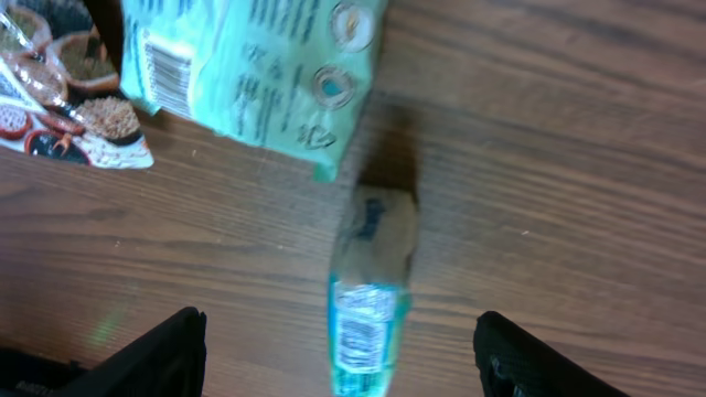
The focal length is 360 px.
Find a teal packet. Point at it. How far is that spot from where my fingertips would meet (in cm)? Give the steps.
Where the fingertips would meet: at (349, 328), depth ~ 9.5 cm
Teal packet: at (256, 66), depth ~ 10.1 cm
Forward = object depth - fingertip depth = 10.1 - 9.5 = 0.6 cm
Right of the fingertips ~ -2.6 cm
Down from the fingertips ~ -7.2 cm
Straight-line distance = sqrt(forward**2 + right**2 + down**2) = sqrt(0.6**2 + (-2.6)**2 + (-7.2)**2) = 7.7 cm
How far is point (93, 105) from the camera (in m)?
0.117
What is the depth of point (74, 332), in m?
0.271
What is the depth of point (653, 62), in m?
0.105
